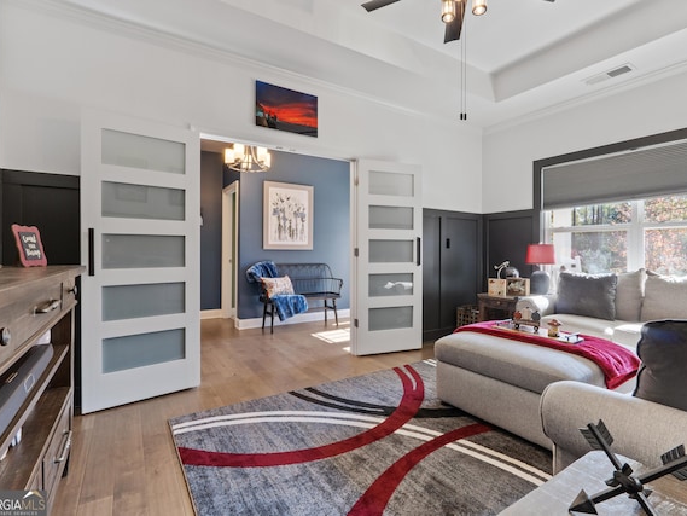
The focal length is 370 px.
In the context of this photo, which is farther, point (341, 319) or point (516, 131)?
point (341, 319)

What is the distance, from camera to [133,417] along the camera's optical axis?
257 centimetres

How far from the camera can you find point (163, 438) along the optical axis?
7.49ft

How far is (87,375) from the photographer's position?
2626 mm

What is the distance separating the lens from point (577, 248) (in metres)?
4.21

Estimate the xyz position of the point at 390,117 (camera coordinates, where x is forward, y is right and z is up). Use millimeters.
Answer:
(4326, 563, 1661)

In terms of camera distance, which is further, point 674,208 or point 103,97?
point 674,208

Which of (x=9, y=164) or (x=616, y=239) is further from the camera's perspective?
(x=616, y=239)

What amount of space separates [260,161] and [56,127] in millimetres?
2441

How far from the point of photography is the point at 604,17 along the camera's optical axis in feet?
10.1

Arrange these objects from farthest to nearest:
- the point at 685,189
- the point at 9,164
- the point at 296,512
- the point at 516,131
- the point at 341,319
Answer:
the point at 341,319, the point at 516,131, the point at 685,189, the point at 9,164, the point at 296,512

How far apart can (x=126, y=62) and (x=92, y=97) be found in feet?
1.26

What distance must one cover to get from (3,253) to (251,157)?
2.87 m

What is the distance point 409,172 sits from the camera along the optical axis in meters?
4.26

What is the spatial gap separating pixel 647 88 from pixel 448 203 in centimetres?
229

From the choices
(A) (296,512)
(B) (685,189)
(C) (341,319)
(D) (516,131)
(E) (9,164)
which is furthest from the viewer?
(C) (341,319)

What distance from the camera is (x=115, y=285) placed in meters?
2.75

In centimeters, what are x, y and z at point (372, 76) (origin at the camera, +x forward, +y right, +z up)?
(361, 29, 179)

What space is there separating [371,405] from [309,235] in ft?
12.7

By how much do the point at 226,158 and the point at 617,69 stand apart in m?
4.47

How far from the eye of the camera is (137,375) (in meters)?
2.82

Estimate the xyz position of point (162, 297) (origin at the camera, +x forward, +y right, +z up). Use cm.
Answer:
(298, -144, -32)

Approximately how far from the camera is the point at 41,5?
2617 millimetres
